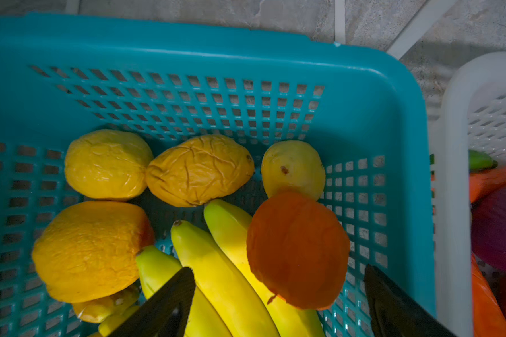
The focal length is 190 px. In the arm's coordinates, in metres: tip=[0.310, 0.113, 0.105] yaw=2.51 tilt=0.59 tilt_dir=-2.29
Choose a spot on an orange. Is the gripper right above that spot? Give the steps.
Orange: pixel (298, 251)
Where the gripper would land: (274, 272)
Gap right in the picture ~ 0.012 m
Gap up in the picture ~ 0.010 m
Picture right, in the arm's axes = (cos(yaw), sin(yaw)) = (cos(2.51), sin(2.51)) = (-0.807, 0.590)
Picture up, in the arm's axes = (-sin(yaw), cos(yaw)) = (-0.590, -0.807)
Move = gap right * picture right + gap up * picture up = 0.012 * (-0.807, 0.590) + 0.010 * (-0.590, -0.807) = (-0.016, -0.001) m
Goal = tip + move = (0.310, 0.113) + (-0.016, -0.001) = (0.294, 0.112) m
Length of the move = sqrt((-0.016)**2 + (-0.001)**2) = 0.016 m
Lined up (within 0.02 m)? 0.016 < 0.02, so yes
